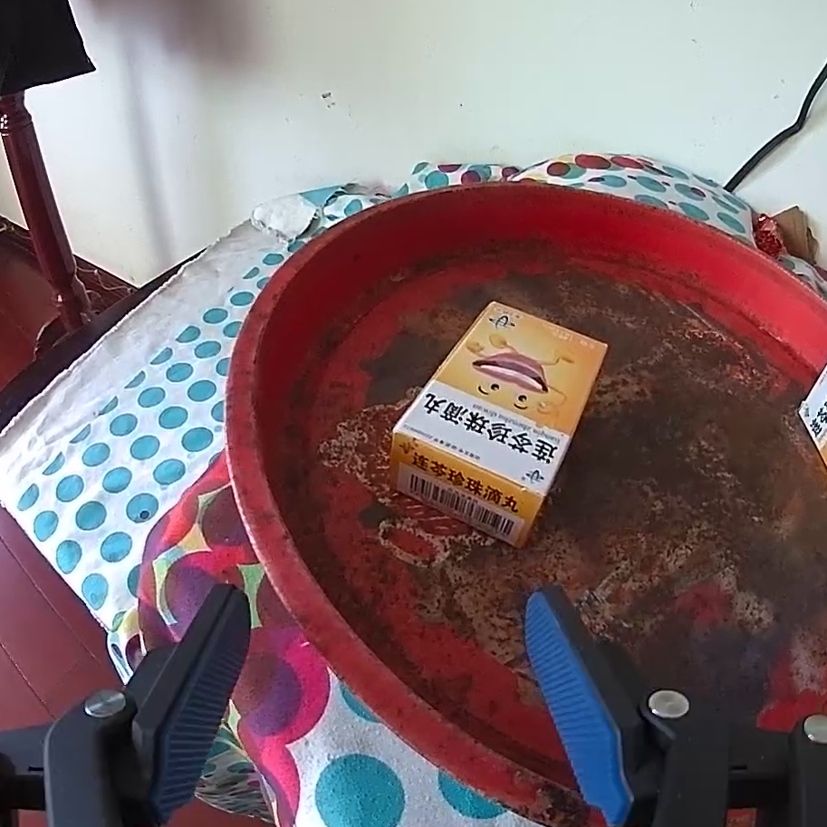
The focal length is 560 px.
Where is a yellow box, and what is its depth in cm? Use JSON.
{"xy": [477, 445], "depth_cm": 16.8}
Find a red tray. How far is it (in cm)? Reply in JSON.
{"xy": [694, 527], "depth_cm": 18.6}
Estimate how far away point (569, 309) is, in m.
0.272
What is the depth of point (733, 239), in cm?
27.2
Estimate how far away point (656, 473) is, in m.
0.203
